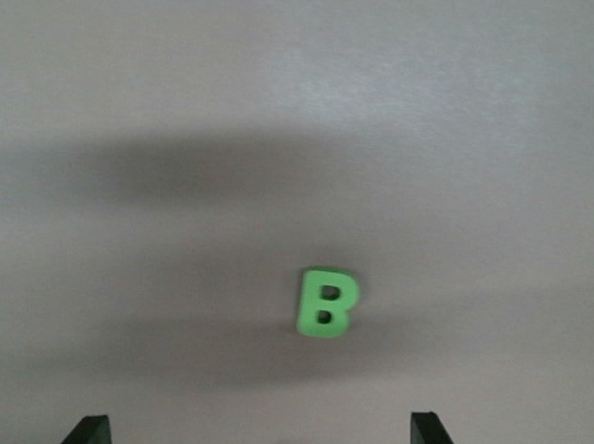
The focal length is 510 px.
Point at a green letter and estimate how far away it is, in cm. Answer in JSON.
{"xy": [328, 290], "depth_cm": 23.2}
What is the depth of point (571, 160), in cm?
22.3
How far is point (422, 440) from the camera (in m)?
0.13
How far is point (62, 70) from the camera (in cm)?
21.5
